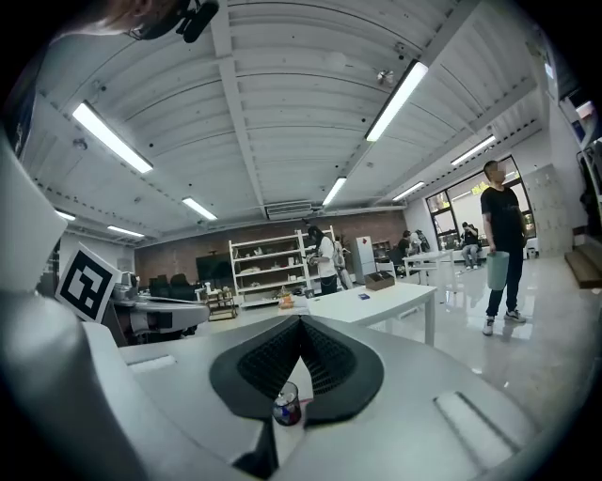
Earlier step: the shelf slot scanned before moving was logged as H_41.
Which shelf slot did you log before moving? The shelf slot I logged was H_41.
Tell me how far into the scene the point at (386,218) sits, measured from the camera. 4.99 metres
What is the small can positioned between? The two black gripper fingers
Which is the far one, the point at (234,133) or the point at (385,140)? The point at (385,140)
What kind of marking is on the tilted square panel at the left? A black-and-white fiducial marker pattern
Guess how far the table seen at (376,303) is from the lens. 0.76 metres
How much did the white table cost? Can't tell from the photo
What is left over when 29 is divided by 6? Dividing 29 by 6 leaves a remainder of 5.
